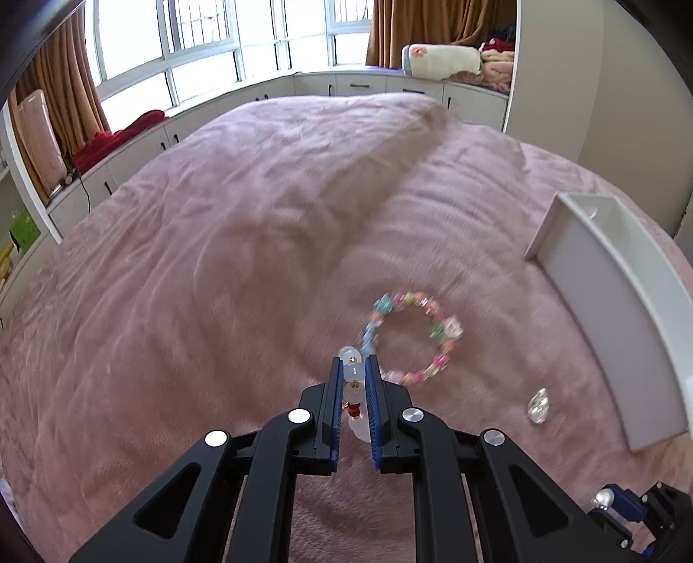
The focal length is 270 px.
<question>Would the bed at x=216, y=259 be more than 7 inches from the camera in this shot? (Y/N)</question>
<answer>Y</answer>
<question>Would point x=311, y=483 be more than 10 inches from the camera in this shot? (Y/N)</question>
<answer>N</answer>
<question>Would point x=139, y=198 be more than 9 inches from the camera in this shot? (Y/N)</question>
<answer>Y</answer>
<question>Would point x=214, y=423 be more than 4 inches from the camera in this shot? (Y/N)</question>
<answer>Y</answer>
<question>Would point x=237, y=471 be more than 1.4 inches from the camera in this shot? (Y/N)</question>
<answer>Y</answer>
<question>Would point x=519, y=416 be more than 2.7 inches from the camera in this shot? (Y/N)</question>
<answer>Y</answer>
